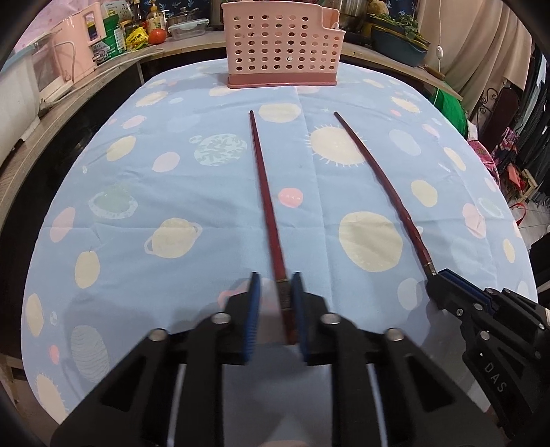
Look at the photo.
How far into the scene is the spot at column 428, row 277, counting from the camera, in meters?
I'd say 0.129 m.

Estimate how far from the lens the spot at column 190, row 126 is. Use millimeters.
Somewhere near 213 mm.

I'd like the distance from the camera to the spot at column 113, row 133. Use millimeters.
About 217 mm.

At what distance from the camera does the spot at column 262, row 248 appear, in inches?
Approximately 5.5 in.

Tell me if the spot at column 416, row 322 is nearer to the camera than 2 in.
No.

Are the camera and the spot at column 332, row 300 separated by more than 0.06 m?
Yes.

